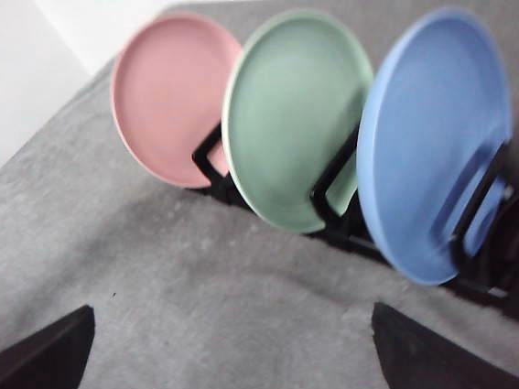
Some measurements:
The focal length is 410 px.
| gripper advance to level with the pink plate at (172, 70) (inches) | 16.6 |
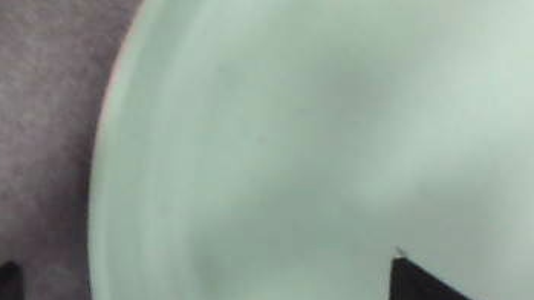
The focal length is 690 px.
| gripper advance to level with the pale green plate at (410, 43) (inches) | 3.8 |
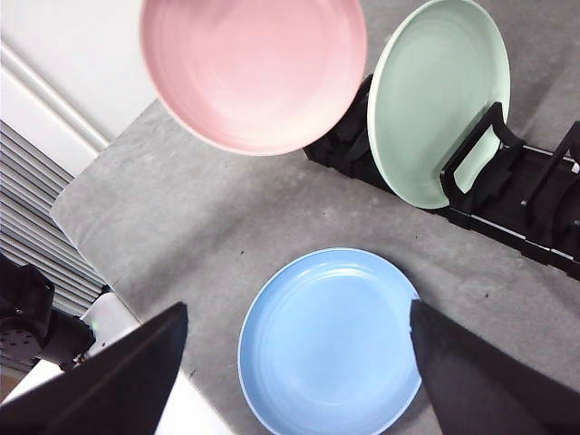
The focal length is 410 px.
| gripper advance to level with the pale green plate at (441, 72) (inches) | 13.1 |
